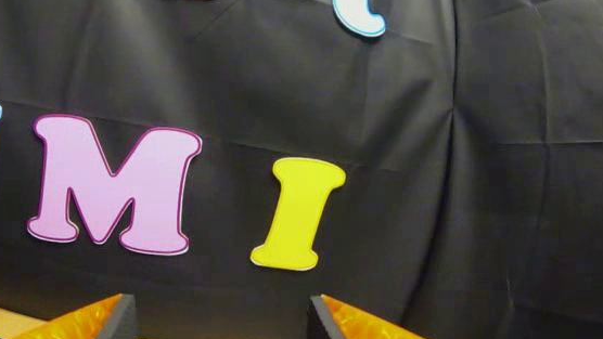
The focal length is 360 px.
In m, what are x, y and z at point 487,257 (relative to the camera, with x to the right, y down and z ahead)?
(0.493, 0.253, 0.780)

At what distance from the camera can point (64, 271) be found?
0.637 metres

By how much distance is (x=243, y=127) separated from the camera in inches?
30.43

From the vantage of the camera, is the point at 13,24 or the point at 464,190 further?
the point at 464,190

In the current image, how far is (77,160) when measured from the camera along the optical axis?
2.075 ft

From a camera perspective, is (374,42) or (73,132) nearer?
(73,132)

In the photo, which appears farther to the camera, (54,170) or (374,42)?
(374,42)

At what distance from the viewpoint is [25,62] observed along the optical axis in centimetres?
57.3

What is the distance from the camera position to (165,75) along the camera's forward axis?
2.337 feet

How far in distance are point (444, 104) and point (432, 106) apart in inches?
1.96

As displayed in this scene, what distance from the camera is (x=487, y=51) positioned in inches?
35.42

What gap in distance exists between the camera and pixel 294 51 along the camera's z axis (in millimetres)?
802

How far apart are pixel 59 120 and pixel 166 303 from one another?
547 mm

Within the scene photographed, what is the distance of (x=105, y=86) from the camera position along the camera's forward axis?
0.665 m

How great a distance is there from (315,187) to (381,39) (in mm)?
519

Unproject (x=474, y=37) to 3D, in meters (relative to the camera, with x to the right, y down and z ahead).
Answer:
(0.585, -0.452, 0.945)

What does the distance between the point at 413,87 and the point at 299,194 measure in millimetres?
466

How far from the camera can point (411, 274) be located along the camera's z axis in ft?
3.118

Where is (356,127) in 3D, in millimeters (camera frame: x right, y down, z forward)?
(141, -117, 863)

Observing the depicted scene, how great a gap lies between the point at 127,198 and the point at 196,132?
22.8cm

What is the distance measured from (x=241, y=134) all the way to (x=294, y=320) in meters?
0.566
